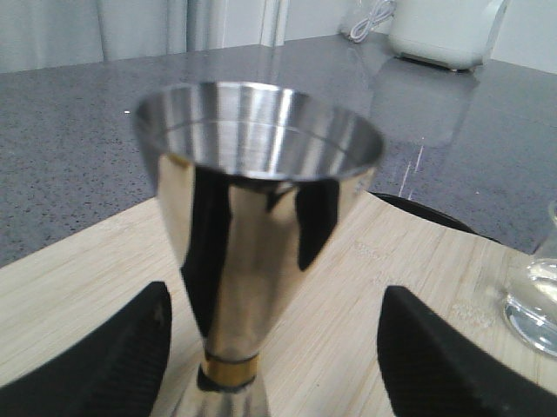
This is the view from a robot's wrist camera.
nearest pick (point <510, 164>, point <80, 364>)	point <80, 364>
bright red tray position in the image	not in the image
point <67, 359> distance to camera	0.076 meters
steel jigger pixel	<253, 235>
